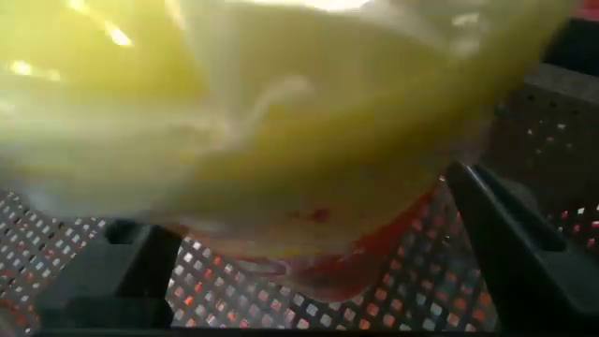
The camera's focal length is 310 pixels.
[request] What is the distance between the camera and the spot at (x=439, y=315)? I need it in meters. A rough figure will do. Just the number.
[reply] 0.19
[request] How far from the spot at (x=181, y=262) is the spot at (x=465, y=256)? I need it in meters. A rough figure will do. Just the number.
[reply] 0.20
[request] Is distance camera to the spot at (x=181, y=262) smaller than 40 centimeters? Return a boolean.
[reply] True
